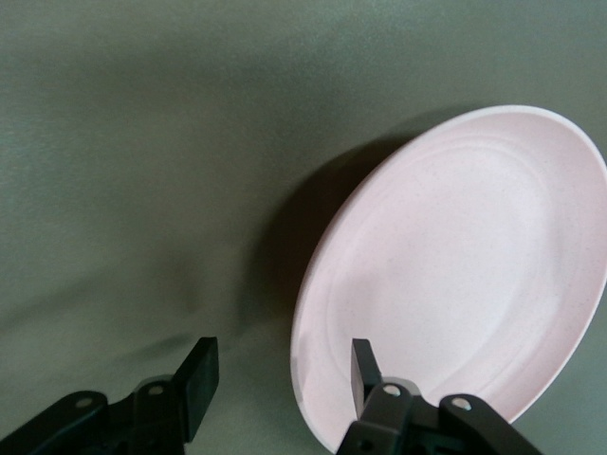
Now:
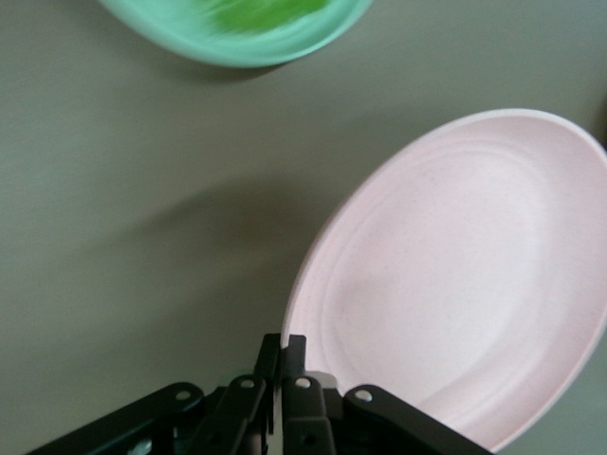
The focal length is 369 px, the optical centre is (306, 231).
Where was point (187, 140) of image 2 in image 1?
out of view
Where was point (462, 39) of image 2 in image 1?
out of view
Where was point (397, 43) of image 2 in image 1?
out of view
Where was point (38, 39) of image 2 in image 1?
out of view
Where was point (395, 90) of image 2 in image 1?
out of view
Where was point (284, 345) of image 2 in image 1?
on the gripper
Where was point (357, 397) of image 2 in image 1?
on the gripper
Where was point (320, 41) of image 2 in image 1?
out of view
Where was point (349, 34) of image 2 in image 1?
out of view
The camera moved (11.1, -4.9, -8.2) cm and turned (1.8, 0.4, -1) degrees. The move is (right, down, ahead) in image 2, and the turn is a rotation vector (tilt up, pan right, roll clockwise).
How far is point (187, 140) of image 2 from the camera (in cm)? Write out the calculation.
Same point in image 1: out of view, so can't triangulate
Depth by eye ~ 23.2 cm
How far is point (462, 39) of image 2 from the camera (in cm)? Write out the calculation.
Same point in image 1: out of view, so can't triangulate
Depth by eye ~ 29.0 cm
